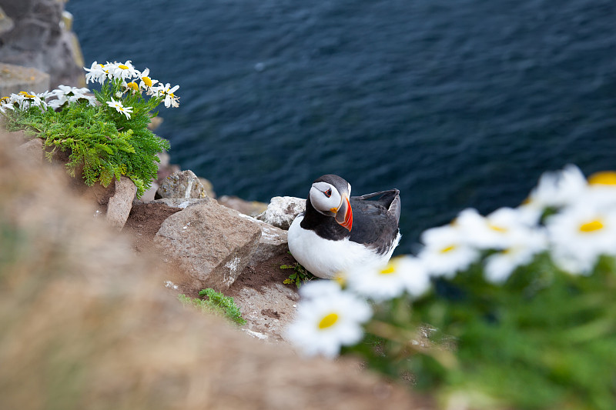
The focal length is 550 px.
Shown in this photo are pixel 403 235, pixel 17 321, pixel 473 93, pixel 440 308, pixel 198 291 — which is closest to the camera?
pixel 17 321

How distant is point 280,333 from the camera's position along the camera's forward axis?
197 inches

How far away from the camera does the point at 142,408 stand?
149 cm

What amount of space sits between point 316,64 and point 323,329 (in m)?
13.0

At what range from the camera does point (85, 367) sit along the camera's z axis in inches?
58.2

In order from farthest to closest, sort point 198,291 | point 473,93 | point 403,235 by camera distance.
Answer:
point 473,93, point 403,235, point 198,291

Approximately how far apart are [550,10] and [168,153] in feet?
34.4

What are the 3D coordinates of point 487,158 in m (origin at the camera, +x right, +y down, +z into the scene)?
(3.69, -0.95, 11.36)

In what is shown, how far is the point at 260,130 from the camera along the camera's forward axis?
12.6 metres

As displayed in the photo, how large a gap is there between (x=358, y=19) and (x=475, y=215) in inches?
565

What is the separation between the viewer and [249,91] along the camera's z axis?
1367 centimetres

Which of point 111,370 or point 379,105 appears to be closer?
point 111,370

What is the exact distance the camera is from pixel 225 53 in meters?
14.9

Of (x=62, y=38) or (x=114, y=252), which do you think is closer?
(x=114, y=252)

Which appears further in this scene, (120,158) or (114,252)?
(120,158)

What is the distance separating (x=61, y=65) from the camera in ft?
44.3

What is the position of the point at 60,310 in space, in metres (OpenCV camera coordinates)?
(-0.70, 0.30, 1.57)

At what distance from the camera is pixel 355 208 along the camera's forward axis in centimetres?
638

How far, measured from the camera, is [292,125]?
12.6 meters

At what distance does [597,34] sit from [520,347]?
14289 millimetres

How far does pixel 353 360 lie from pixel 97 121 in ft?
11.0

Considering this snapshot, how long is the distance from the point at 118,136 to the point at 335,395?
4.35m

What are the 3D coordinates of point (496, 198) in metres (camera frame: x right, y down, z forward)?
(3.61, -0.12, 10.60)
